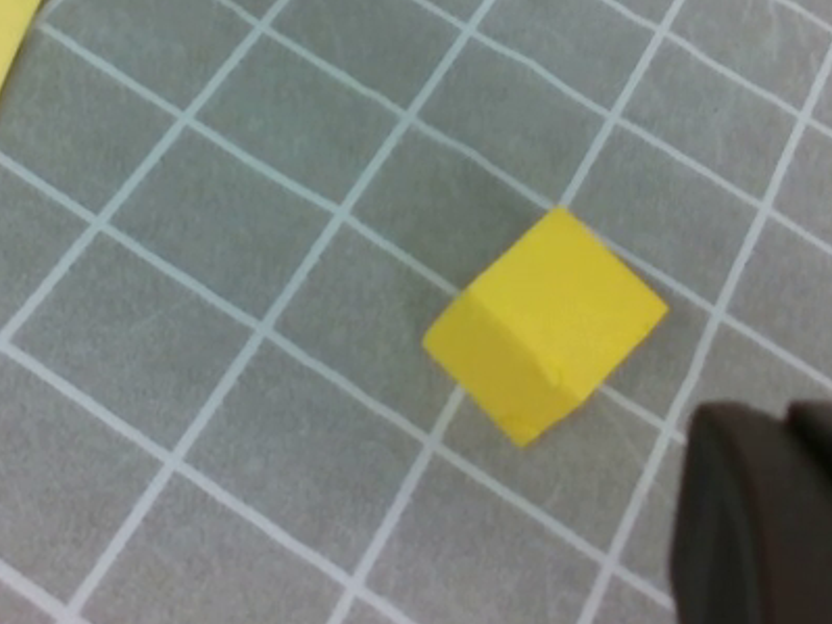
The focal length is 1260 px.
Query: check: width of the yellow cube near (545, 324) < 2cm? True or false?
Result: false
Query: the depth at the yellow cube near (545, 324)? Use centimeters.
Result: 28.0cm
